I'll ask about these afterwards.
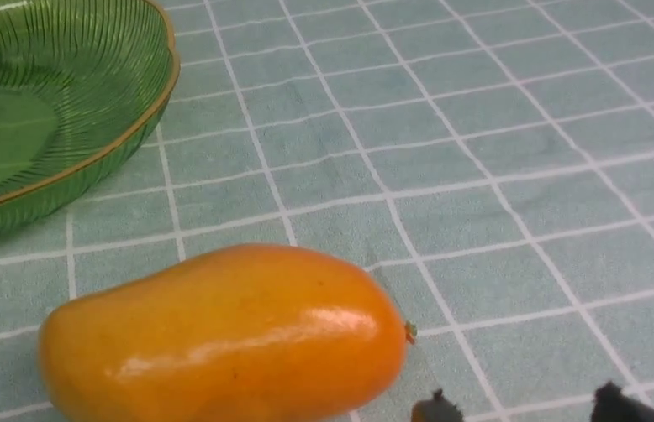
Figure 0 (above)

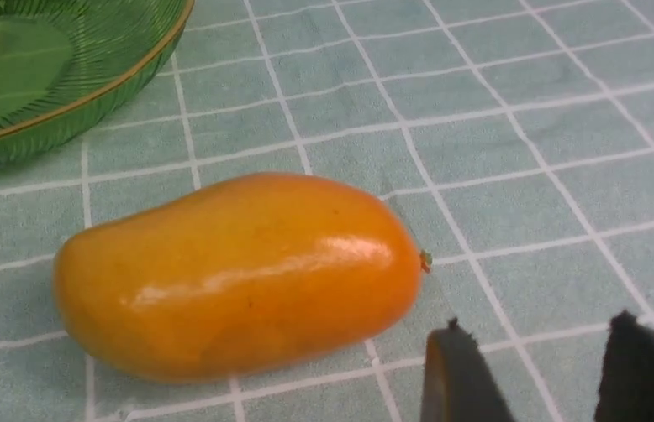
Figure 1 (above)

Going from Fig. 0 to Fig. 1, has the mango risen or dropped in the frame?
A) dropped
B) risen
B
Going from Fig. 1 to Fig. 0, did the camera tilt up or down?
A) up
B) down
A
